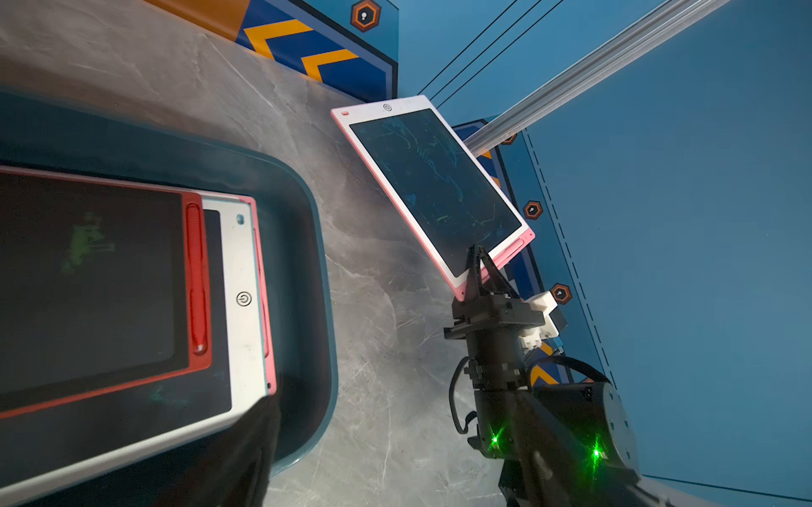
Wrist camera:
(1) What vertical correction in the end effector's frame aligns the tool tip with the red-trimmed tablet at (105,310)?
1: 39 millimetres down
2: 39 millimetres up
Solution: 1
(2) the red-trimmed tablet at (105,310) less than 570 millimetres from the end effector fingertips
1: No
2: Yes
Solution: 2
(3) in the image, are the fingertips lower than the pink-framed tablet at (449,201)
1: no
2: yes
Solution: 2
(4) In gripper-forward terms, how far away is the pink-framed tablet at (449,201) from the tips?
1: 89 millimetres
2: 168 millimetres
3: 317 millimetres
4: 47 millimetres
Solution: 3
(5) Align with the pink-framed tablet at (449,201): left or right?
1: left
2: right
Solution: 2
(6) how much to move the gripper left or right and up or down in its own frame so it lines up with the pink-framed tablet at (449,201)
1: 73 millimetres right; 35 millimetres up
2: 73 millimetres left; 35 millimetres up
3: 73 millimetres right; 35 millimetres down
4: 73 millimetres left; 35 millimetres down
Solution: 3
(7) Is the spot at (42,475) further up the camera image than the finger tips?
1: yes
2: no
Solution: 2
